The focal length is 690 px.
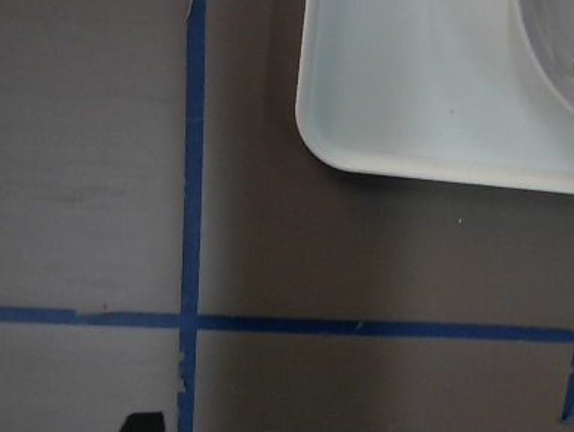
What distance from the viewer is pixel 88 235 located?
0.394 m

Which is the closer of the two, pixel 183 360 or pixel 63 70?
pixel 63 70

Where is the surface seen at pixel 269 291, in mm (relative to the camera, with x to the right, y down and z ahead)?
(-10, 44, 406)

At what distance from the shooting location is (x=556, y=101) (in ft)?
1.249

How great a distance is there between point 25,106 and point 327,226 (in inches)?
6.97

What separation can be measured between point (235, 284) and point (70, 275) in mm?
93

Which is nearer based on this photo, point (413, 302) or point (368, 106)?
point (368, 106)

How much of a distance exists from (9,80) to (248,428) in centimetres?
24.5

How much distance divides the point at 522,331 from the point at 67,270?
27.2 cm

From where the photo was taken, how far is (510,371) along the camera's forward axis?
1.389ft

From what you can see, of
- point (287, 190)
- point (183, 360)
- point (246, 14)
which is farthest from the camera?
point (183, 360)

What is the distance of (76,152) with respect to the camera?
1.248ft

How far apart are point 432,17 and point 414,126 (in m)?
0.060

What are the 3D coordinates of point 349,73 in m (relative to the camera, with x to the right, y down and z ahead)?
(0.034, -0.078, 0.370)

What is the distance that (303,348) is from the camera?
41.7 cm

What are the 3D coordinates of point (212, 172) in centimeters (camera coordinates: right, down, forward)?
(-4.1, -2.4, 38.6)

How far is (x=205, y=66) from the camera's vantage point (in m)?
0.370

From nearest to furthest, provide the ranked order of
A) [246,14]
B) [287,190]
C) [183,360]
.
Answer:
[246,14], [287,190], [183,360]

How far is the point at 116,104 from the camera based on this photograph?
374 mm

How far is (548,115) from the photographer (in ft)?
1.254

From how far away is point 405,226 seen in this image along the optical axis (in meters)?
0.398

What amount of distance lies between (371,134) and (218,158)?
0.282 ft

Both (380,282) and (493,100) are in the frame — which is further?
(380,282)
